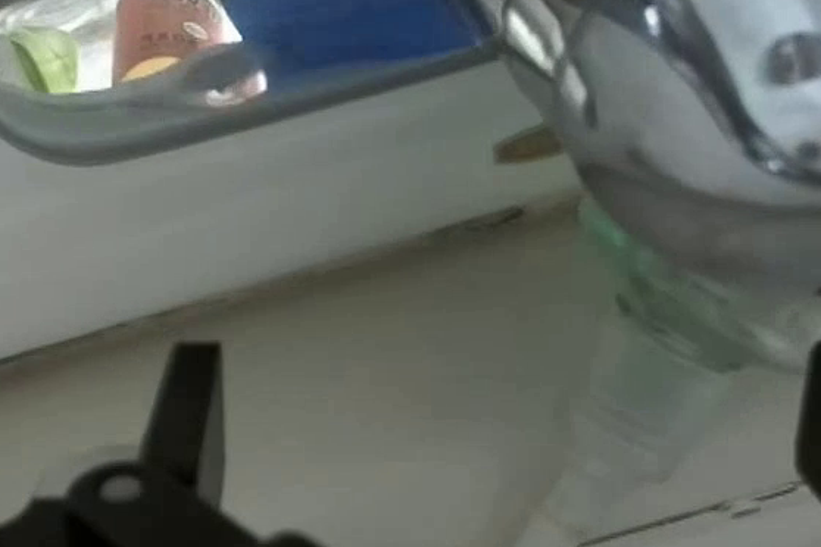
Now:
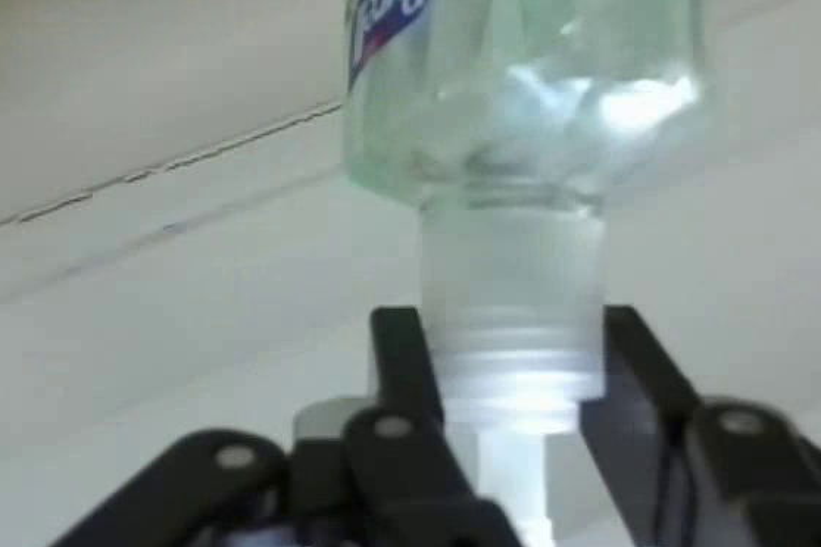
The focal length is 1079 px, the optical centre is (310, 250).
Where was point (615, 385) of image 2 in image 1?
on the gripper
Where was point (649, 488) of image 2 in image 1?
on the gripper
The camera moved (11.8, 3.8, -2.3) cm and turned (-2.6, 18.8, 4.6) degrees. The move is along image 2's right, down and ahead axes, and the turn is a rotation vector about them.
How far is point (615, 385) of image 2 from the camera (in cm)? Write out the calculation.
Match in image 1: it moves with the camera, so can't triangulate
Depth ~ 15.3 cm
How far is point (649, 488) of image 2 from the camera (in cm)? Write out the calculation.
Match in image 1: it moves with the camera, so can't triangulate
Depth ~ 14.0 cm
